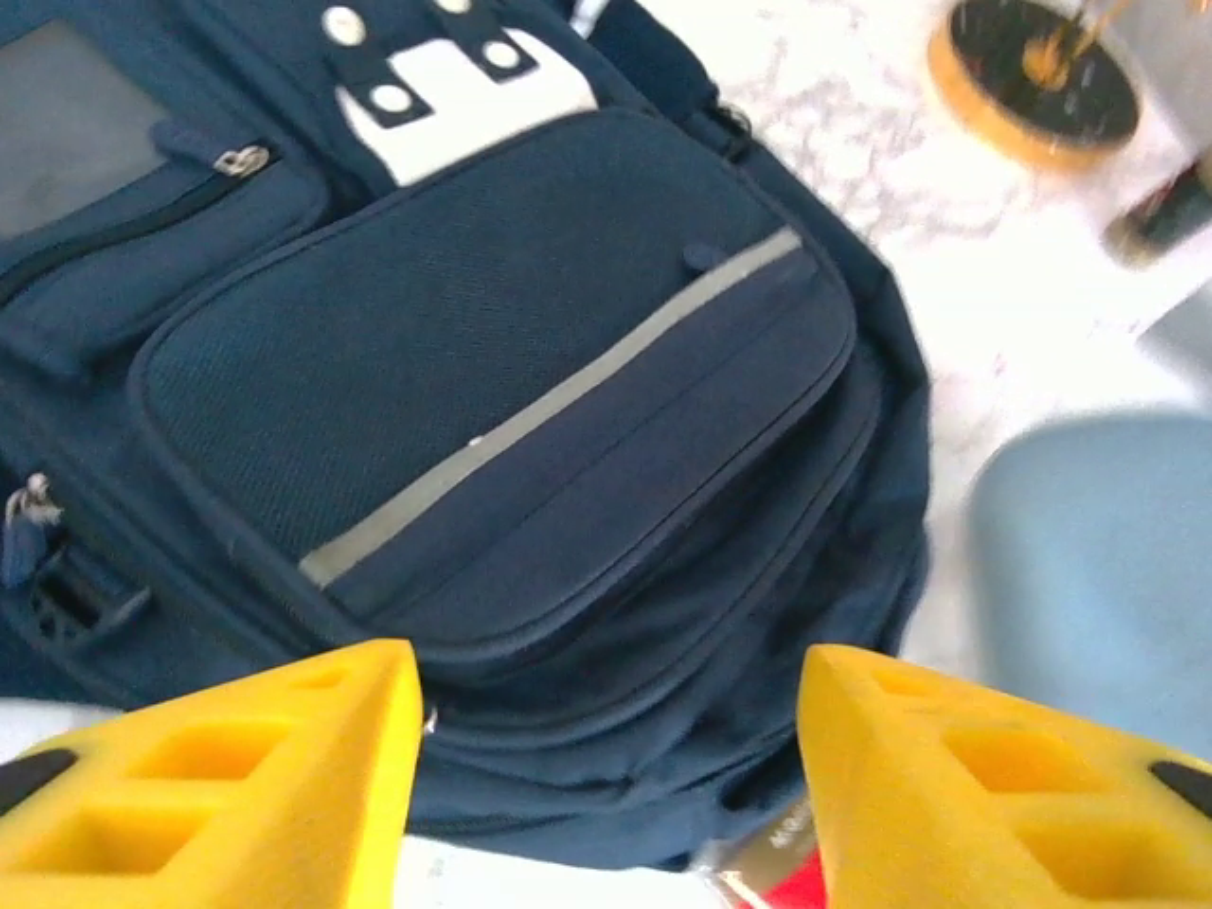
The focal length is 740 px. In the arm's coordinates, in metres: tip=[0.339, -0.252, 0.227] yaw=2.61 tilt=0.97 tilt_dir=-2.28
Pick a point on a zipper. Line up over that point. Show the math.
Zipper: pixel (233, 165)
Going straight down, the gripper lands at: (513, 732)
Offset right in the picture ≈ -0.113 m
Offset up in the picture ≈ 0.194 m
Picture right, in the arm's axes = (cos(yaw), sin(yaw)) = (cos(2.61), sin(2.61)) = (-0.862, 0.507)
Picture up, in the arm's axes = (-sin(yaw), cos(yaw)) = (-0.507, -0.862)
Move = offset right × picture right + offset up × picture up = -0.113 × (-0.862, 0.507) + 0.194 × (-0.507, -0.862) = (-0.001, -0.225) m
Goal = tip + move = (0.339, -0.252) + (-0.001, -0.225) = (0.338, -0.477) m
Distance to move = √((-0.001)² + (-0.225)²) = 0.225 m
Lined up before moving (within 0.02 m)? 0.225 ≥ 0.02, so no
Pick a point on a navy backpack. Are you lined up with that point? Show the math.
Navy backpack: pixel (423, 322)
Going straight down, the gripper lands at: (513, 732)
Offset right in the picture ≈ -0.035 m
Offset up in the picture ≈ 0.123 m
Picture right, in the arm's axes = (cos(yaw), sin(yaw)) = (cos(2.61), sin(2.61)) = (-0.862, 0.507)
Picture up, in the arm's axes = (-sin(yaw), cos(yaw)) = (-0.507, -0.862)
Move = offset right × picture right + offset up × picture up = -0.035 × (-0.862, 0.507) + 0.123 × (-0.507, -0.862) = (-0.032, -0.124) m
Goal = tip + move = (0.339, -0.252) + (-0.032, -0.124) = (0.307, -0.376) m
Distance to move = √((-0.032)² + (-0.124)²) = 0.128 m
Lined up (within 0.02 m)? 0.128 ≥ 0.02, so no
